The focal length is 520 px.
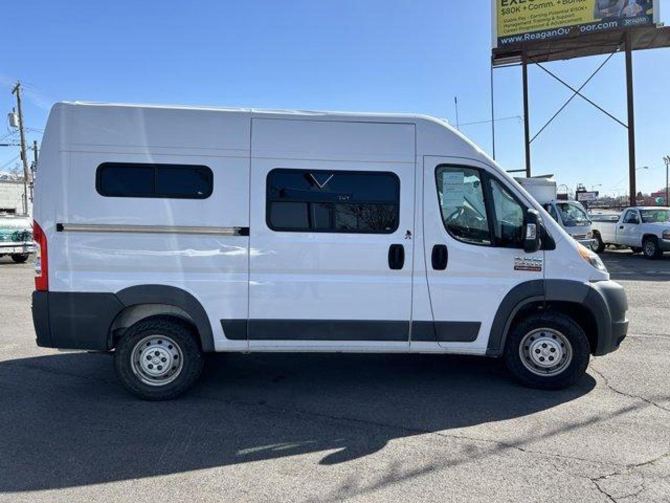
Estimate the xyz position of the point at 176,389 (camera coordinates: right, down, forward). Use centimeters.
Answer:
(-145, 126, 476)

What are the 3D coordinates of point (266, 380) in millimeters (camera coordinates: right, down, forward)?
(-703, 1331, 5363)

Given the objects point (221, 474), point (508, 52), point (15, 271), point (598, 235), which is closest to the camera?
point (221, 474)

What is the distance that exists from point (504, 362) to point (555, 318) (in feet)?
2.73

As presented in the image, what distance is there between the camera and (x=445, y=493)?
10.6 feet

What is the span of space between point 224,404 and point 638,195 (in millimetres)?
51699

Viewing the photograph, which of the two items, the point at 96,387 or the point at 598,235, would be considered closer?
the point at 96,387

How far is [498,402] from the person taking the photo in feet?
15.4

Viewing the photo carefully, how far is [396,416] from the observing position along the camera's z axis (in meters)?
4.41

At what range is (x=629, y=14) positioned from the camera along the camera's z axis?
2242 centimetres

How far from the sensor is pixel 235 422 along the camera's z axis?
4.29 m

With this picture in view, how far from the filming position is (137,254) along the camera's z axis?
4602 mm

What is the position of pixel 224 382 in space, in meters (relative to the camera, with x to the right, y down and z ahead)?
(-1.12, 1.33, 5.29)

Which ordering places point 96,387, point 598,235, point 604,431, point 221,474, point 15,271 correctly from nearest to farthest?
1. point 221,474
2. point 604,431
3. point 96,387
4. point 15,271
5. point 598,235

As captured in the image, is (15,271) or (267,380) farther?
(15,271)

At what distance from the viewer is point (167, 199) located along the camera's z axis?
4.59 m

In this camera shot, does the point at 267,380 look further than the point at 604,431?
Yes

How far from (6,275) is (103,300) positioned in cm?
1219

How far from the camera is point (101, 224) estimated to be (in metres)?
4.55

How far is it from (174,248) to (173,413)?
56.4 inches

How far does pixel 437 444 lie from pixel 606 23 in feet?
80.4

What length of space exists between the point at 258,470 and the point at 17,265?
57.8 feet

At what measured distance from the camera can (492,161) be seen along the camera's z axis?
15.8 feet
